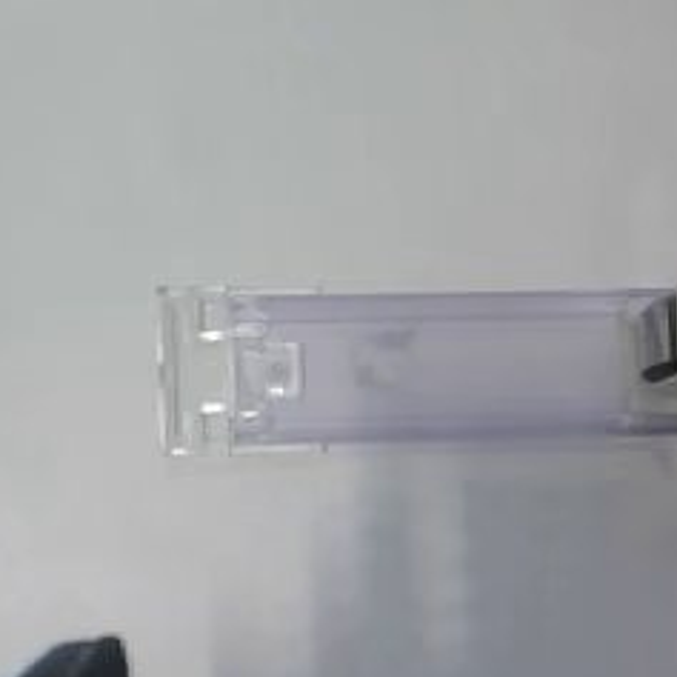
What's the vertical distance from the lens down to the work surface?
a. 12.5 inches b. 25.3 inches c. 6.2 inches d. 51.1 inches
a.
